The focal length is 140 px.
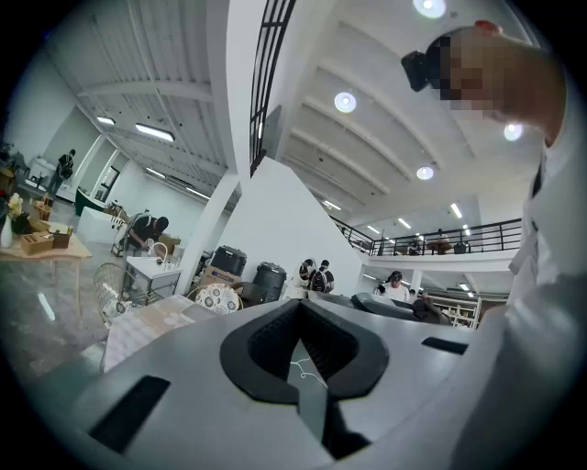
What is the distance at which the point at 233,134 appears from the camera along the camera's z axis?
1.396m

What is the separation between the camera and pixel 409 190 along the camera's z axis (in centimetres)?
485.9

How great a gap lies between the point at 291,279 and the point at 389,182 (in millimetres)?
6065

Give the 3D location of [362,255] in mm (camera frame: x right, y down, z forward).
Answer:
(2836, 948, 5496)

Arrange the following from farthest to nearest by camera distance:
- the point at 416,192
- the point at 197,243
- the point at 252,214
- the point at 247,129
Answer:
1. the point at 416,192
2. the point at 252,214
3. the point at 197,243
4. the point at 247,129

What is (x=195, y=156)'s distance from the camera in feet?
8.038

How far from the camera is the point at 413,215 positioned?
5.134 m

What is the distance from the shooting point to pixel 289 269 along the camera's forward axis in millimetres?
3199

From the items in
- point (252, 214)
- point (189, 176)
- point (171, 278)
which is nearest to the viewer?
point (171, 278)

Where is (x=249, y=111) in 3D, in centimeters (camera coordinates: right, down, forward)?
(-58.2, -155.5, 138.8)

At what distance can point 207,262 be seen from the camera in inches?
129.11

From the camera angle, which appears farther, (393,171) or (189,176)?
(393,171)

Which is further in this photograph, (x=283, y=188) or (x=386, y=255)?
(x=386, y=255)

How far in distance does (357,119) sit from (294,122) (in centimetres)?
229.3

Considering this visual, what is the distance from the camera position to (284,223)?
331.4 centimetres

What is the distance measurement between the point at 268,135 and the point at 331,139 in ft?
8.061

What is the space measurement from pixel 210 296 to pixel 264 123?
3187 millimetres

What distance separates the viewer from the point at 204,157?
2.422 m

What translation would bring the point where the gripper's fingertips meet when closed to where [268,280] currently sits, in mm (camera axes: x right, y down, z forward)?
(-489, 780, 2244)

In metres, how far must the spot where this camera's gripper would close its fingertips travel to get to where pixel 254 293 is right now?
2.171

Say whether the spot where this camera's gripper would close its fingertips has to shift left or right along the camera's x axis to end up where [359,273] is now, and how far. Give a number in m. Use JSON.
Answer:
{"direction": "right", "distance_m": 1.880}

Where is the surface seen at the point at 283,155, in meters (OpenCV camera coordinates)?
(-0.530, -3.529, 5.812)

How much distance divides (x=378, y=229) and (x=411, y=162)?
3857 millimetres

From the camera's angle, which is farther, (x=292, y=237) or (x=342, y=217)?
(x=342, y=217)

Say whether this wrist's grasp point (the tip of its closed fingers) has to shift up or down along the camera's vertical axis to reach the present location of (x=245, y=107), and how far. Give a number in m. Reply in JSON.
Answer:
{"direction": "up", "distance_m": 1.530}

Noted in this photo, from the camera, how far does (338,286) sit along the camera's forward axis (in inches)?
140.18

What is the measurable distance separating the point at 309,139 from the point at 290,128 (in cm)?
88.7
